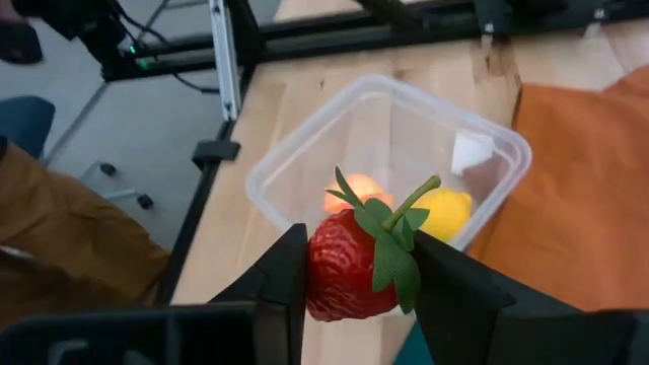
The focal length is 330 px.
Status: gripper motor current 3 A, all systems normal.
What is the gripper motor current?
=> The gripper motor current is 3 A.
How far does the camera sit from the red toy strawberry at <349, 269>? Use centimeters.
=> About 9.1 cm
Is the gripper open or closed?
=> Closed on an object
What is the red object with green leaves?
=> A strawberry, likely a toy
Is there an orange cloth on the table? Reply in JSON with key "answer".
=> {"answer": "yes"}
